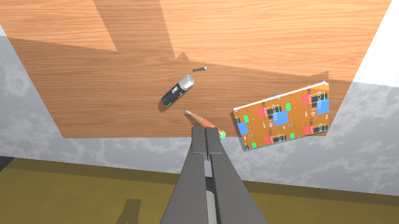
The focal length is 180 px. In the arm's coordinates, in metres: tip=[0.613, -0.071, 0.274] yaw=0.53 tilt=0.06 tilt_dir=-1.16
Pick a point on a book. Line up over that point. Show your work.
Book: at (284, 116)
Where the gripper would land: (199, 58)
Gap right in the picture ≈ 0.171 m
Gap up in the picture ≈ -0.115 m
Picture right, in the arm's axes = (cos(yaw), sin(yaw)) = (cos(0.53), sin(0.53)) = (0.863, 0.506)
Picture up, in the arm's axes = (-sin(yaw), cos(yaw)) = (-0.506, 0.863)
Move = gap right × picture right + gap up × picture up = 0.171 × (0.863, 0.506) + (-0.115) × (-0.506, 0.863) = (0.206, -0.013) m
New position = tip + move = (0.613, -0.071) + (0.206, -0.013) = (0.819, -0.084) m
Length of the move = √(0.206² + (-0.013)²) = 0.206 m
Lined up to begin with (within 0.02 m)? 0.206 ≥ 0.02, so no
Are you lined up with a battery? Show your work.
Battery: at (177, 90)
Where the gripper would land: (199, 58)
Gap right in the picture ≈ -0.038 m
Gap up in the picture ≈ -0.052 m
Picture right, in the arm's axes = (cos(yaw), sin(yaw)) = (cos(0.53), sin(0.53)) = (0.863, 0.506)
Picture up, in the arm's axes = (-sin(yaw), cos(yaw)) = (-0.506, 0.863)
Move = gap right × picture right + gap up × picture up = -0.038 × (0.863, 0.506) + (-0.052) × (-0.506, 0.863) = (-0.006, -0.064) m
New position = tip + move = (0.613, -0.071) + (-0.006, -0.064) = (0.607, -0.135) m
Length of the move = √((-0.006)² + (-0.064)²) = 0.064 m
Lined up (within 0.02 m)? 0.064 ≥ 0.02, so no
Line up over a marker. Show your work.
Marker: at (206, 123)
Where the gripper would land: (199, 58)
Gap right in the picture ≈ 0.015 m
Gap up in the picture ≈ -0.131 m
Picture right, in the arm's axes = (cos(yaw), sin(yaw)) = (cos(0.53), sin(0.53)) = (0.863, 0.506)
Picture up, in the arm's axes = (-sin(yaw), cos(yaw)) = (-0.506, 0.863)
Move = gap right × picture right + gap up × picture up = 0.015 × (0.863, 0.506) + (-0.131) × (-0.506, 0.863) = (0.079, -0.105) m
New position = tip + move = (0.613, -0.071) + (0.079, -0.105) = (0.692, -0.176) m
Length of the move = √(0.079² + (-0.105)²) = 0.131 m
Lined up to begin with (within 0.02 m)? 0.131 ≥ 0.02, so no
